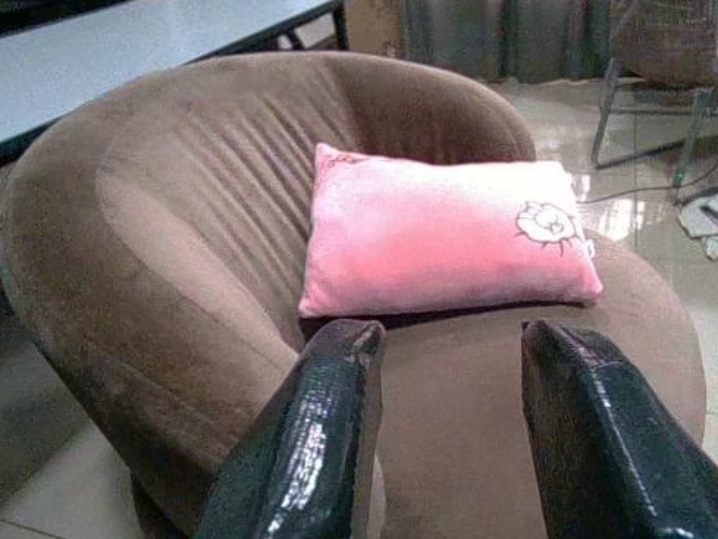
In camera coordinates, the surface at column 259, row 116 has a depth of 84.8 centimeters.
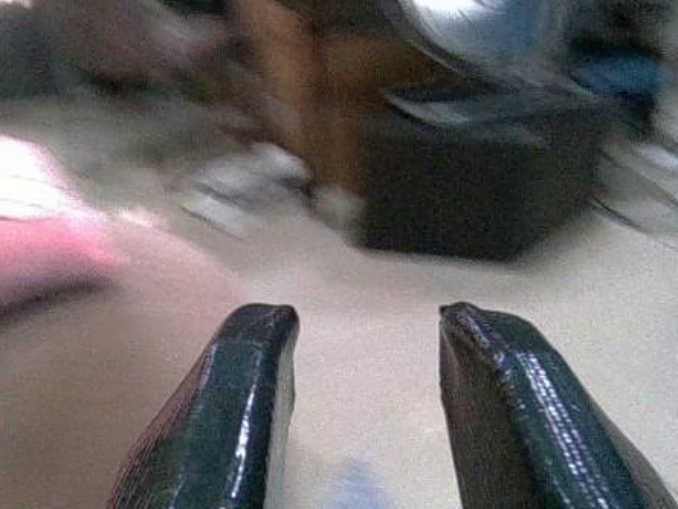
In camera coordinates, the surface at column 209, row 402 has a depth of 6.7 centimeters.
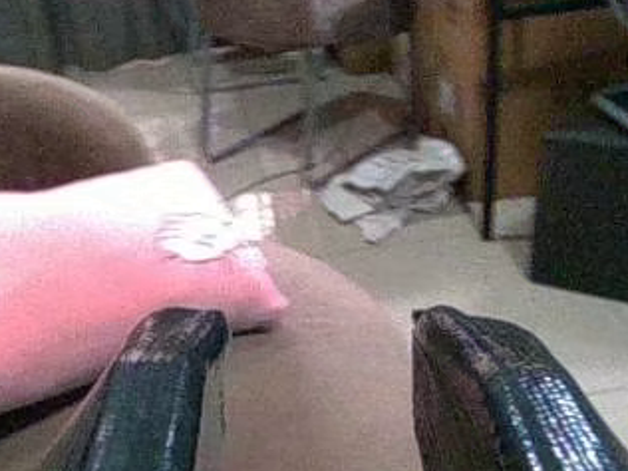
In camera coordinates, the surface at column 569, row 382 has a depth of 7.8 centimeters.
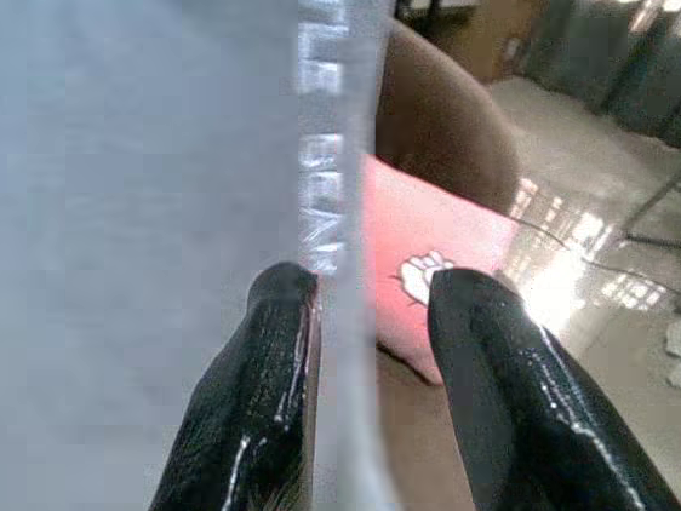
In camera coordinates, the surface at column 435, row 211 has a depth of 65.4 centimeters.
